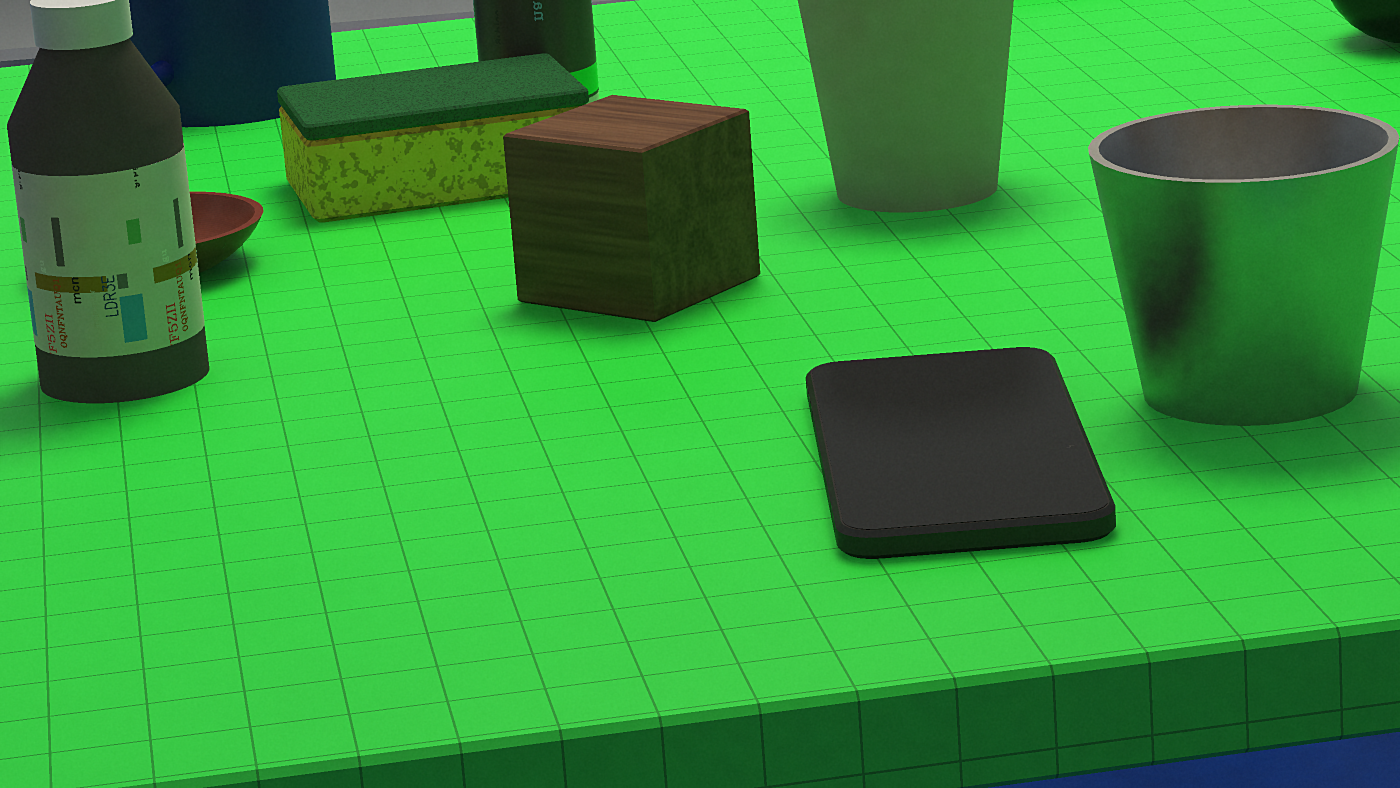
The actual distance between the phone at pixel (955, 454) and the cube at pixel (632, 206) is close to twenty centimetres.
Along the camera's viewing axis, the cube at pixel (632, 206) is one hundred twenty-four centimetres out.
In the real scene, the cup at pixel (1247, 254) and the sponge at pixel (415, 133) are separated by forty-one centimetres, point to point.
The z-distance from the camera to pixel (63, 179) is one hundred nineteen centimetres.
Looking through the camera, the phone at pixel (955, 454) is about one hundred eight centimetres away.
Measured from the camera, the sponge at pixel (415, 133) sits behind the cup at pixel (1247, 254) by thirty-one centimetres.
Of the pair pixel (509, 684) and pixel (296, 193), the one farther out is pixel (296, 193).
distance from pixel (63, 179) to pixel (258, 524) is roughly sixteen centimetres
